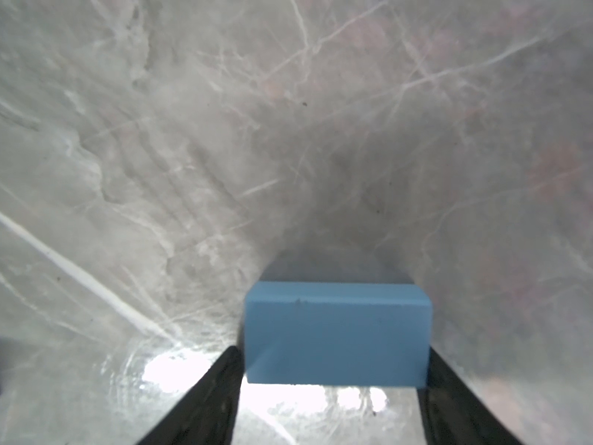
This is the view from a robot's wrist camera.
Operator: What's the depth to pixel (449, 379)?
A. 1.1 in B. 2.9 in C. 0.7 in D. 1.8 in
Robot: B
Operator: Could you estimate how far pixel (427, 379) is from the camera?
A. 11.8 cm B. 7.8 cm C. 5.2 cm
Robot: B
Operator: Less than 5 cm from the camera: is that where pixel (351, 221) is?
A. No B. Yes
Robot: A
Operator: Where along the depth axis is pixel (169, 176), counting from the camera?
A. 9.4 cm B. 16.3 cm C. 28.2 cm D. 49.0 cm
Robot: A
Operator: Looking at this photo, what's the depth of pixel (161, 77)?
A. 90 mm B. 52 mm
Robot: A
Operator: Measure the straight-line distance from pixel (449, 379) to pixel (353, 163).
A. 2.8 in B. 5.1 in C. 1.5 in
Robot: A
